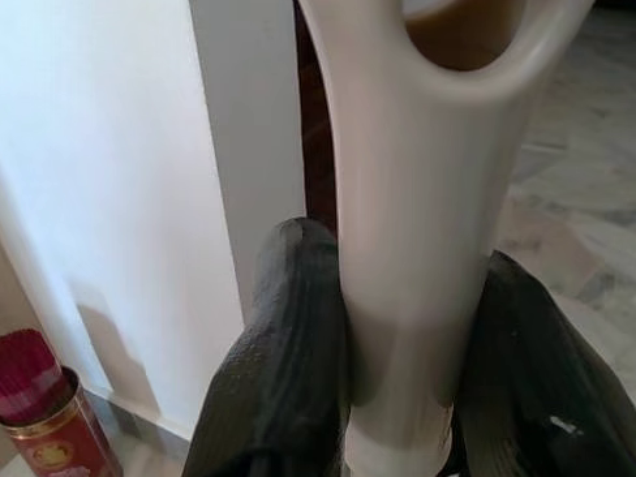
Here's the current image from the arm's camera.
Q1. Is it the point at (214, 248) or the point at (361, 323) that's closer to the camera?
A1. point at (361, 323)

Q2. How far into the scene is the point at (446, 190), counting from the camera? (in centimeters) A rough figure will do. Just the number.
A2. 6

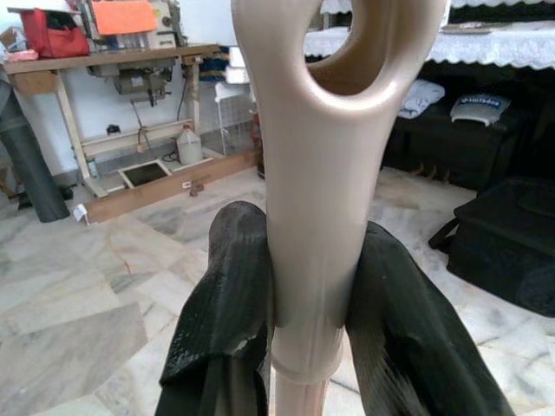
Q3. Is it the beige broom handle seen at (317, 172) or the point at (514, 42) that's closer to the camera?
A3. beige broom handle seen at (317, 172)

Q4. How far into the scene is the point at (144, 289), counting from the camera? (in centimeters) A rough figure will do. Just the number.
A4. 121

